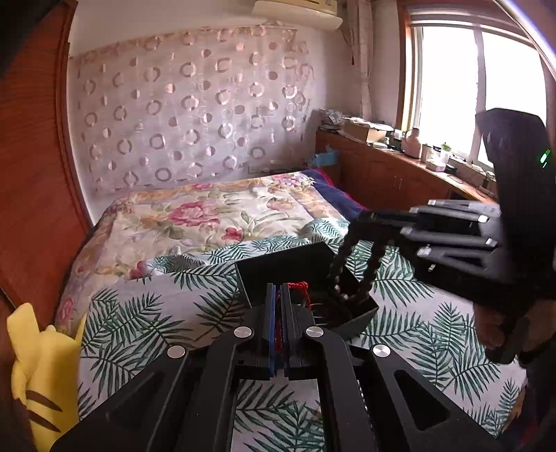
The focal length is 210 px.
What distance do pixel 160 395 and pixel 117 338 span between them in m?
0.26

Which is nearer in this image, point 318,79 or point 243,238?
point 243,238

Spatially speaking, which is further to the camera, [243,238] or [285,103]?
[285,103]

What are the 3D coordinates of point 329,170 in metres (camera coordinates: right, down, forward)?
(0.468, -0.595, 1.825)

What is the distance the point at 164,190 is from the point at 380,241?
54.10 inches

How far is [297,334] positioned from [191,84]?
2014mm

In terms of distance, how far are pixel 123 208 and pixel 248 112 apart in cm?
137.6

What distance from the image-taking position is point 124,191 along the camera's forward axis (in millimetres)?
1635

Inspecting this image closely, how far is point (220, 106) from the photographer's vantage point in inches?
63.04

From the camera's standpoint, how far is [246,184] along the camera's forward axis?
4.318ft

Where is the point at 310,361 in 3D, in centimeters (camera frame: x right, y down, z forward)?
(1.2, 4.5, 6.8)

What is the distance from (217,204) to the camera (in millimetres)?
1109

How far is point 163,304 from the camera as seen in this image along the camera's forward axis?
261mm

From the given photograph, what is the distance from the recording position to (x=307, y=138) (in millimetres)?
2058

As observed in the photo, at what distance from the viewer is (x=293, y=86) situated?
1.69 metres

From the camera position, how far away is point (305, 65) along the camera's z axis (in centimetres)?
159.3

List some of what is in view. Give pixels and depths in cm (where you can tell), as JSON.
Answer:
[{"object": "bed", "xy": [145, 306], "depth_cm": 25.4}, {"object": "open black jewelry box", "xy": [278, 269], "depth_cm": 28.2}, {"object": "dark wooden bead bracelet", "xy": [342, 264]}, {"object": "yellow plush toy", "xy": [42, 369]}, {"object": "window", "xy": [479, 87]}, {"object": "red braided cord", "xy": [305, 290]}]

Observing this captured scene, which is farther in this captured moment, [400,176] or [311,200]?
[400,176]
